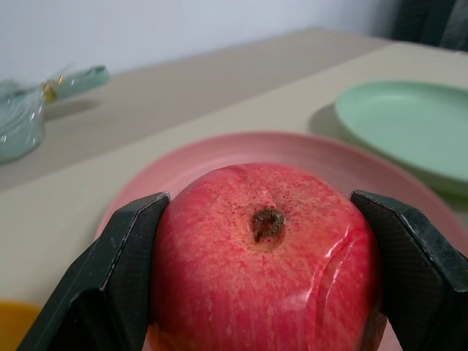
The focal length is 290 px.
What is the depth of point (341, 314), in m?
0.06
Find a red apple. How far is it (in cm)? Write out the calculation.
Pixel: (265, 256)
Edges: (153, 257), (376, 257)
Span in pixels = 376 - 153 = 223 px
Actual span ≈ 5.8 cm
Distance from the camera = focal length * actual span / span in pixels = 290 * 5.8 / 223 = 7.5 cm
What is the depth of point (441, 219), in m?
0.17
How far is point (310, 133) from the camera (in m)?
0.29
